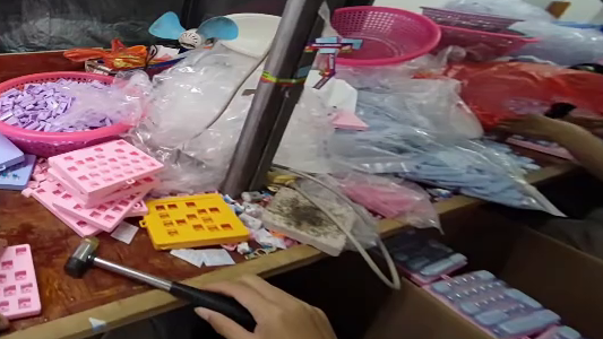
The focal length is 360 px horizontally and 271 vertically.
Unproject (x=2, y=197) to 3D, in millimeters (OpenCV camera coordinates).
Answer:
(-421, 96, 490)

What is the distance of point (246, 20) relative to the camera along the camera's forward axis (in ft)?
3.129

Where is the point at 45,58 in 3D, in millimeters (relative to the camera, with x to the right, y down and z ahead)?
(-543, -330, 728)

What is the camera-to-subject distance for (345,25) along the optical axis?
158.7 cm

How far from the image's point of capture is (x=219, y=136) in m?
0.578

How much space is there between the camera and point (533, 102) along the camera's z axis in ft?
5.103

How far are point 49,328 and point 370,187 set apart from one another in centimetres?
58.1

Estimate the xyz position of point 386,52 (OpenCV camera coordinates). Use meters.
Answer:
(0.286, -0.518, 1.501)

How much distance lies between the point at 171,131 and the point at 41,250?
314 mm

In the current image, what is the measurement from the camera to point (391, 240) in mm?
1013

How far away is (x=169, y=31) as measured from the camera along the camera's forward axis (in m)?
0.918

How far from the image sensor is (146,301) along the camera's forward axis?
45.6 centimetres

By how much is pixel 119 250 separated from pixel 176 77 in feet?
1.273

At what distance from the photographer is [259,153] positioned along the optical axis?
0.633 m

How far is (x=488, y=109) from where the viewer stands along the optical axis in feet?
4.676
